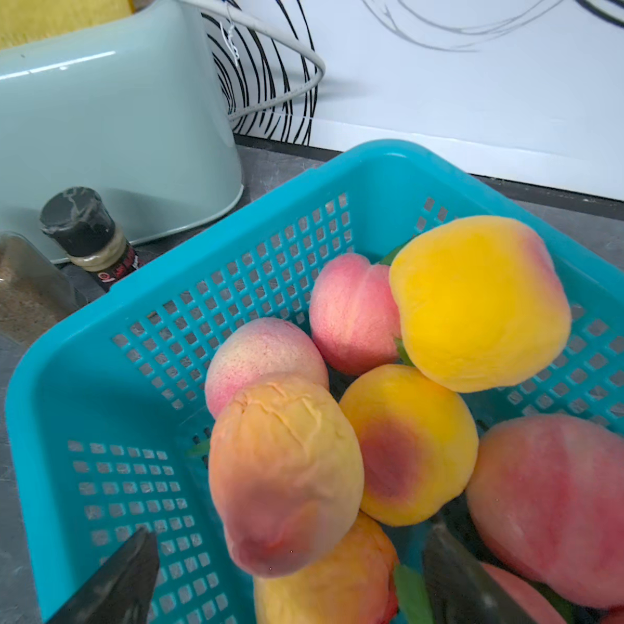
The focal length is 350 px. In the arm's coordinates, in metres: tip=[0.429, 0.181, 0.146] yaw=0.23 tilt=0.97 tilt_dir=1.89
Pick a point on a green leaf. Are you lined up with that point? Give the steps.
Green leaf: at (410, 583)
Where the gripper would land if lowered straight down: (302, 510)
Offset right in the image ≈ 0.041 m
Offset up in the image ≈ -0.025 m
Image right, in the arm's axes = (cos(yaw), sin(yaw)) = (cos(0.23), sin(0.23)) = (0.974, 0.228)
Image up, in the arm's axes = (-sin(yaw), cos(yaw)) = (-0.228, 0.974)
Move = offset right × image right + offset up × image up = 0.041 × (0.974, 0.228) + (-0.025) × (-0.228, 0.974) = (0.046, -0.015) m
Goal = tip + move = (0.429, 0.181) + (0.046, -0.015) = (0.475, 0.166) m
Distance to move = √(0.046² + (-0.015)²) = 0.048 m
Lined up (within 0.02 m)? 0.048 ≥ 0.02, so no
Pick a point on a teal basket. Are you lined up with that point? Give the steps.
Teal basket: at (108, 417)
Where the gripper would land if lowered straight down: (302, 510)
Offset right in the image ≈ -0.116 m
Offset up in the image ≈ 0.043 m
Image right, in the arm's axes = (cos(yaw), sin(yaw)) = (cos(0.23), sin(0.23)) = (0.974, 0.228)
Image up, in the arm's axes = (-sin(yaw), cos(yaw)) = (-0.228, 0.974)
Move = offset right × image right + offset up × image up = -0.116 × (0.974, 0.228) + 0.043 × (-0.228, 0.974) = (-0.123, 0.015) m
Goal = tip + move = (0.429, 0.181) + (-0.123, 0.015) = (0.306, 0.196) m
Distance to move = √((-0.123)² + 0.015²) = 0.124 m
Lined up (within 0.02 m)? 0.124 ≥ 0.02, so no
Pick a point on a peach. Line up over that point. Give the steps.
Peach: at (569, 503)
Where the gripper would land if lowered straight down: (302, 510)
Offset right in the image ≈ 0.108 m
Offset up in the image ≈ 0.005 m
Image right, in the arm's axes = (cos(yaw), sin(yaw)) = (cos(0.23), sin(0.23)) = (0.974, 0.228)
Image up, in the arm's axes = (-sin(yaw), cos(yaw)) = (-0.228, 0.974)
Move = offset right × image right + offset up × image up = 0.108 × (0.974, 0.228) + 0.005 × (-0.228, 0.974) = (0.104, 0.029) m
Goal = tip + move = (0.429, 0.181) + (0.104, 0.029) = (0.533, 0.210) m
Distance to move = √(0.104² + 0.029²) = 0.108 m
Lined up to begin with (within 0.02 m)? 0.108 ≥ 0.02, so no
